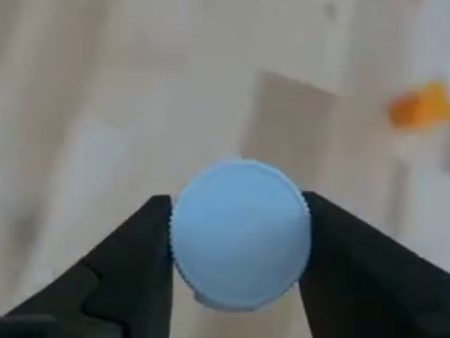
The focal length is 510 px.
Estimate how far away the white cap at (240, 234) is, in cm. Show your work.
True size ≈ 2.6 cm
Edge pixels: (240, 160), (240, 308)
Size in pixels = 308 − 160 = 148 px
Depth = focal length × true size ÷ size in pixels = 510 × 2.6 ÷ 148 = 9.0 cm
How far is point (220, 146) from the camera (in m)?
0.276
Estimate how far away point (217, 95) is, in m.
0.282
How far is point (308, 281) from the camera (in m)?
0.092
